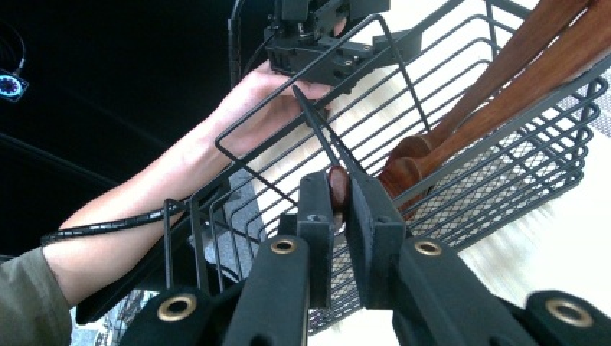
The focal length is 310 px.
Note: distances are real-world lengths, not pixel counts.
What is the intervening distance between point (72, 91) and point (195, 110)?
0.385 metres

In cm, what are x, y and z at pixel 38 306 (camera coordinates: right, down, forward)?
(-26.6, 13.3, 31.0)

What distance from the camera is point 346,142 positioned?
0.327 metres

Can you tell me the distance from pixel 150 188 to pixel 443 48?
327mm

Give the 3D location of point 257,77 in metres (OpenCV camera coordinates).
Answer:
(-0.041, -0.083, 0.271)

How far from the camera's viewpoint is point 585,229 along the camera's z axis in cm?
19.3

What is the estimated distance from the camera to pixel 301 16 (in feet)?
0.831

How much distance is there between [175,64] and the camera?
104.7 cm

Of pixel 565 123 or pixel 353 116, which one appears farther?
pixel 353 116

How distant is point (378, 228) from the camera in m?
0.072

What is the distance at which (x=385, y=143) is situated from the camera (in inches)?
10.86

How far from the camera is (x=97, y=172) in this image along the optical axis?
107.9cm

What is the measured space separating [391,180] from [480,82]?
0.097m

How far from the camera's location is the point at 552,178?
20.2 cm

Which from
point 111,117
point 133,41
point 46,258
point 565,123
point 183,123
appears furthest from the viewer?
point 183,123

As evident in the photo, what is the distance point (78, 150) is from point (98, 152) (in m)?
0.064

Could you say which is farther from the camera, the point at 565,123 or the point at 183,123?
the point at 183,123
